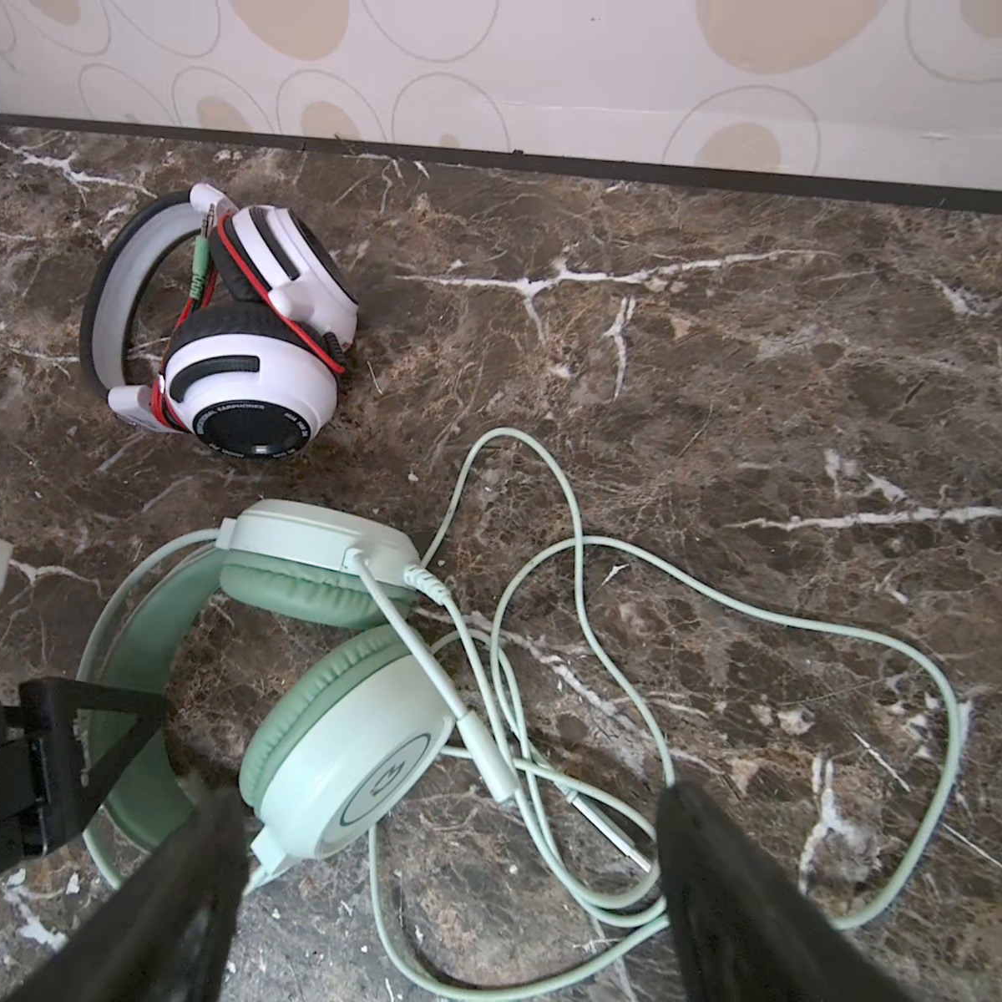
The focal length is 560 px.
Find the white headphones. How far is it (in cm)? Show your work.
Pixel: (246, 384)
Edge pixels: (188, 430), (254, 206)
Span in the image = √((254 − 188)² + (430 − 206)²) = 234 px
True span ≈ 12.9 cm
Distance = focal length × true span / span in the image = 560 × 12.9 / 234 = 30.9 cm
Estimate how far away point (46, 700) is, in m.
0.25
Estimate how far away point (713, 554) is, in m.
0.32
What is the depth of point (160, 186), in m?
0.49
